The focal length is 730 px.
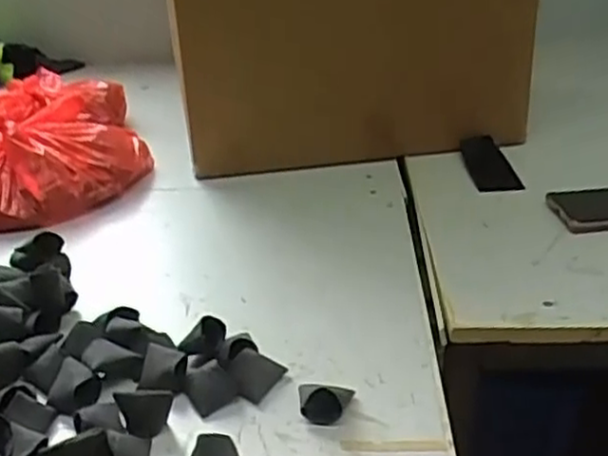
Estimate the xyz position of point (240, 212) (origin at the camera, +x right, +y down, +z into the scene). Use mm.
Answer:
(-75, -19, 869)

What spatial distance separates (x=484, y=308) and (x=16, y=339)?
0.42 metres

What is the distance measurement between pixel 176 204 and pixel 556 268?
43.5 cm

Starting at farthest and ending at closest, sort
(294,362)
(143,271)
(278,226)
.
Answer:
(278,226)
(143,271)
(294,362)

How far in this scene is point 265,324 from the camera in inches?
26.52

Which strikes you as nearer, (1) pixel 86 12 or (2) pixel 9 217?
(2) pixel 9 217

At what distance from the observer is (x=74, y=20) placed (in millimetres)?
1303

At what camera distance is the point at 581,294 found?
0.71m

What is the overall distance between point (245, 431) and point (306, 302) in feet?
0.55

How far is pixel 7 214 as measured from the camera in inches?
33.26

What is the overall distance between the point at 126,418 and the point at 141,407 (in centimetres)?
1.3

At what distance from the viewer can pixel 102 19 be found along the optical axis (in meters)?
1.24

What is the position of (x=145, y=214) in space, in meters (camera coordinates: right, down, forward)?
(-0.190, -0.017, 0.870)

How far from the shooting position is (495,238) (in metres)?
0.79

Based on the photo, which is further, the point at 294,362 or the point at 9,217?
the point at 9,217

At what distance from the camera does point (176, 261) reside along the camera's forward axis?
762 millimetres

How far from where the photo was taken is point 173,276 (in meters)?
0.75

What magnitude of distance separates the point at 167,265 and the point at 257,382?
0.683 ft

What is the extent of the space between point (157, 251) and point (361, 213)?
0.25 metres

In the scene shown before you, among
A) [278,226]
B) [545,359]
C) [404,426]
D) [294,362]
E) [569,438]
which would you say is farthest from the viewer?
[569,438]

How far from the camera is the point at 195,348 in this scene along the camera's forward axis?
24.43 inches

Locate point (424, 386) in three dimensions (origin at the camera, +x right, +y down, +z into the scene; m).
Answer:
(0.098, 0.130, 0.602)

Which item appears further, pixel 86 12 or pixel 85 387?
pixel 86 12
